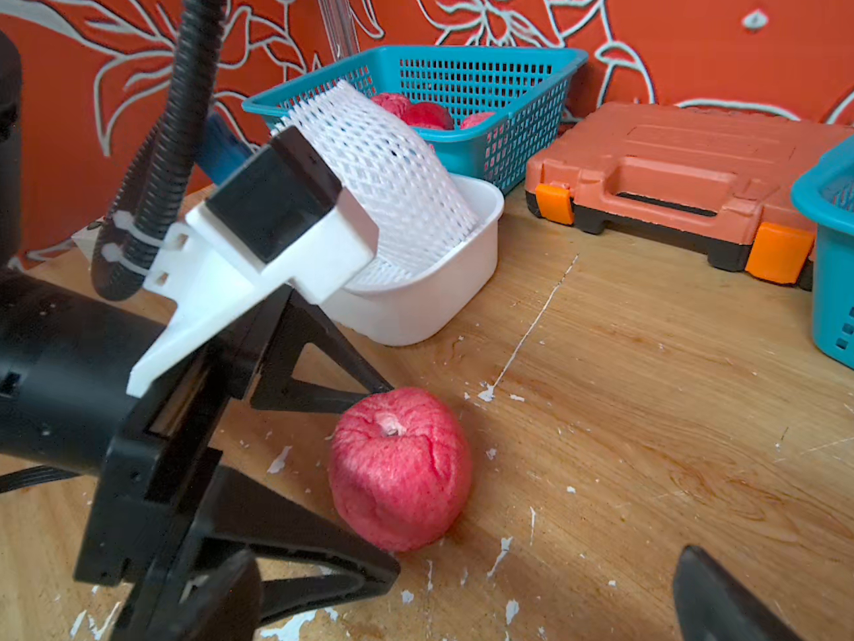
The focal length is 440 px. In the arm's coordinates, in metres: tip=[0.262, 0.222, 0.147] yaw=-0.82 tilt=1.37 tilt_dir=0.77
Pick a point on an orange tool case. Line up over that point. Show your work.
Orange tool case: at (697, 172)
Where the gripper would land: below the image
Offset right in the image ≈ 0.185 m
Offset up in the image ≈ 0.326 m
Image right, in the arm's axes = (cos(yaw), sin(yaw)) = (cos(-0.82), sin(-0.82)) = (0.682, -0.731)
Image up, in the arm's axes = (-sin(yaw), cos(yaw)) = (0.731, 0.682)
Move = offset right × image right + offset up × image up = 0.185 × (0.682, -0.731) + 0.326 × (0.731, 0.682) = (0.364, 0.087) m
New position = tip + move = (0.262, 0.222) + (0.364, 0.087) = (0.626, 0.309) m
Length of the move = √(0.364² + 0.087²) = 0.374 m
Lined up before moving (within 0.02 m)? 0.374 ≥ 0.02, so no
